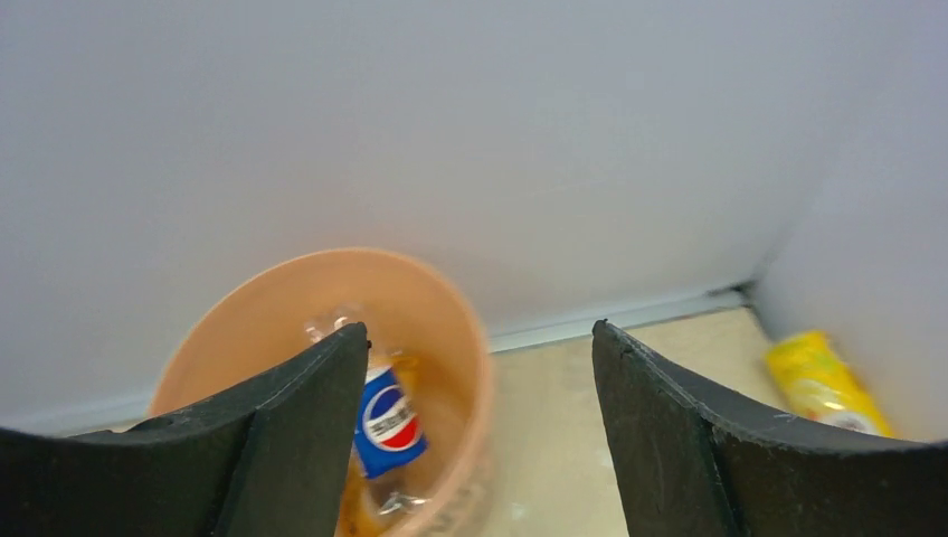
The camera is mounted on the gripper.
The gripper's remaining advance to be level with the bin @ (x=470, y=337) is thirteen centimetres.
